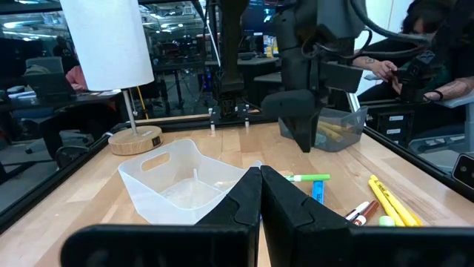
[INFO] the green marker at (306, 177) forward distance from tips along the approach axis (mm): 269
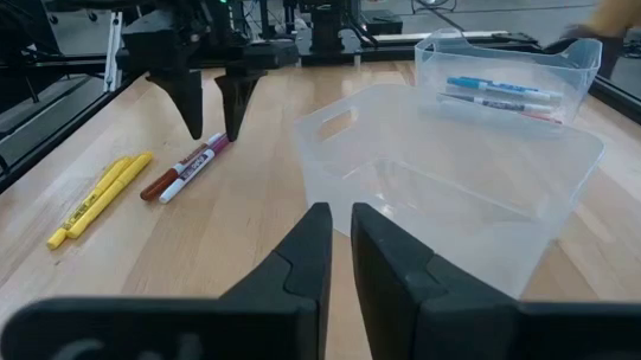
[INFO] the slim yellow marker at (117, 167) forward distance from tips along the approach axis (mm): 282
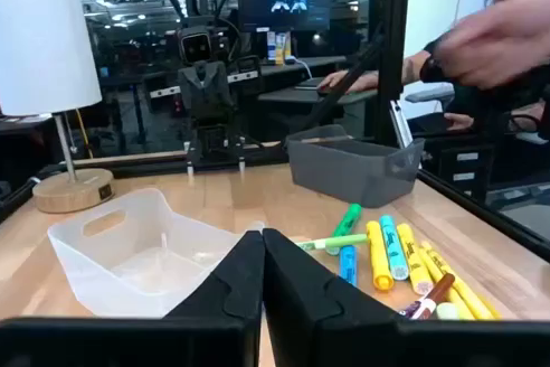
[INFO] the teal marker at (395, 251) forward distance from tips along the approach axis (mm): 259
